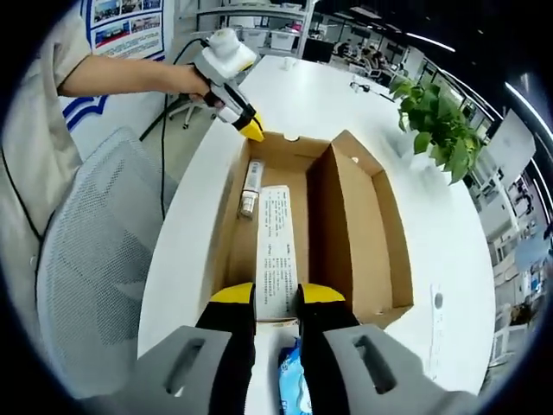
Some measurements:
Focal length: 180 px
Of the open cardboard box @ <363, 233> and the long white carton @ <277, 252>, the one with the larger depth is the open cardboard box.
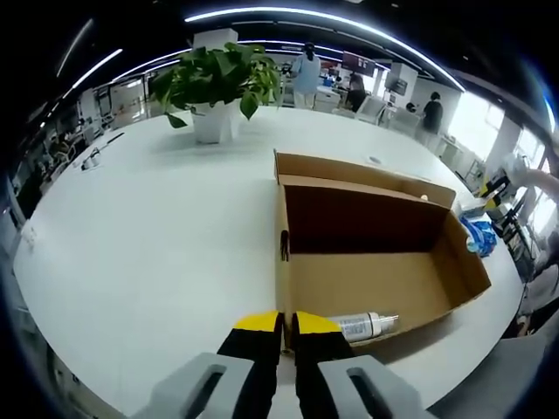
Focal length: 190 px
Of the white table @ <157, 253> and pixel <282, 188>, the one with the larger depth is the white table @ <157, 253>.
